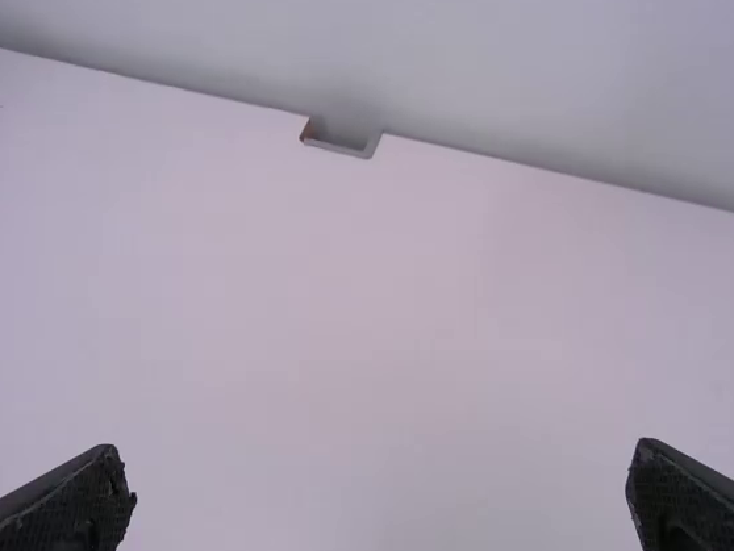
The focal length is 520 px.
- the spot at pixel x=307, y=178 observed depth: 41.1 centimeters.
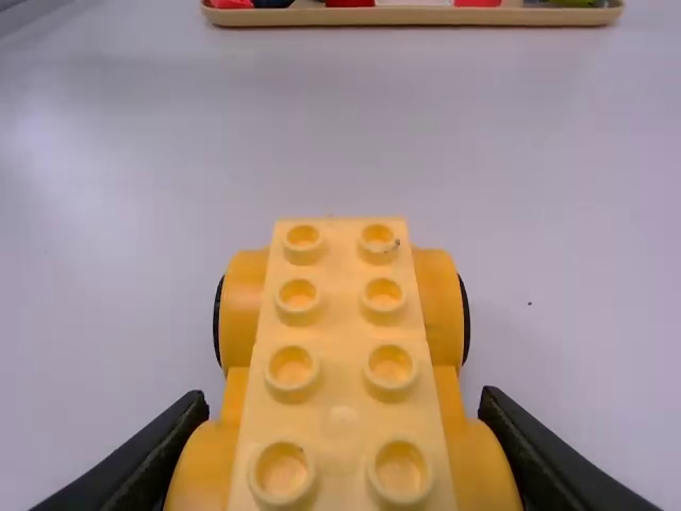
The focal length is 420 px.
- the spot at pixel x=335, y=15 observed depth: 35.0 centimeters.
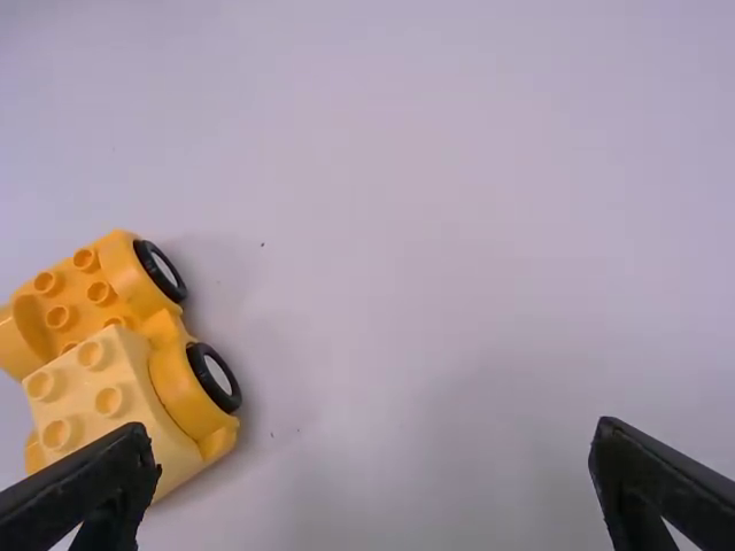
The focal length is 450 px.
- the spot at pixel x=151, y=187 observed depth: 20.3 centimeters.
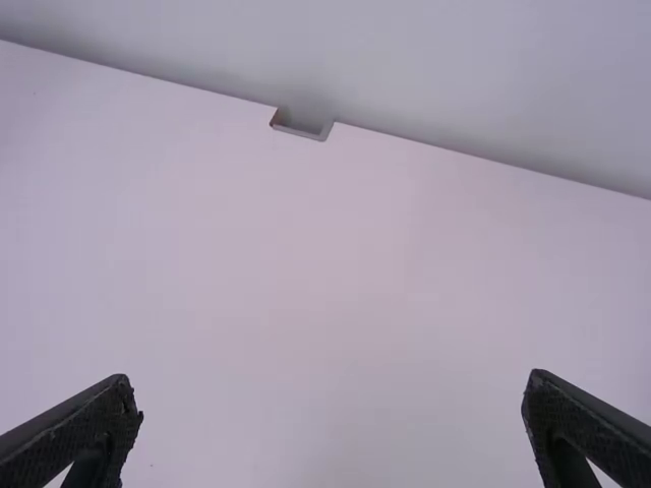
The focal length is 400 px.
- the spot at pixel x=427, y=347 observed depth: 31.0 centimeters.
